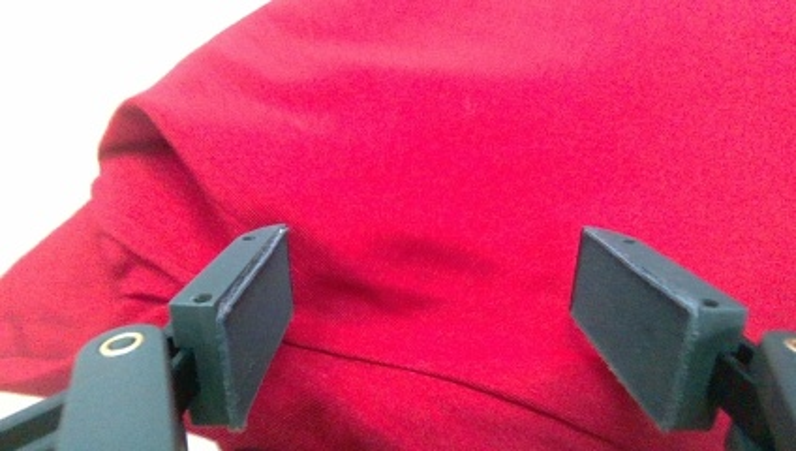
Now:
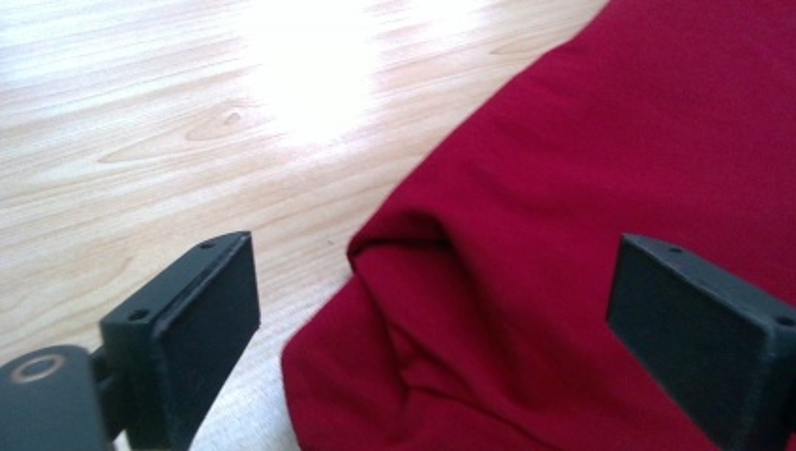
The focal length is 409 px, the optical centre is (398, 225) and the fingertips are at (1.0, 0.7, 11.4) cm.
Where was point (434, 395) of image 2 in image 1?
[148, 302]
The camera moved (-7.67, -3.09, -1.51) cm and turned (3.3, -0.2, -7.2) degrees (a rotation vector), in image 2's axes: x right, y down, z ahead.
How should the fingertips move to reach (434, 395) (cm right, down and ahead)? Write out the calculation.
Match in image 1: (148, 302)
Lens distortion: small
Without the rotation = (148, 302) rotated by (-3.3, 0.2, 7.2) degrees = (138, 294)
Shift in x = 138 - 434 = -296 px
Pixels from centre = 138 - 398 = -260 px
Depth = (focal length * move right - pixels from centre * move ahead) / shift = (409 * (-7.67) - (-260) * (-1.51)) / (-296) = (-3137.03 - 392.6) / (-296) = -3529.63 / (-296) = 11.9 cm
Right of the camera = (x - centre x) * depth / focal length = (434 - 398) * 11.9 / 409 = 1.0 cm
Down from the camera = (y - centre y) * depth / focal length = (395 - 225) * 11.9 / 409 = 4.9 cm
Offset = (right, down, depth) - fingertips = (1.0, 4.9, 11.9) - (1.0, 0.7, 11.4) = (0.0, 4.2, 0.5) cm
If I closed now, would that point be between the fingertips? no
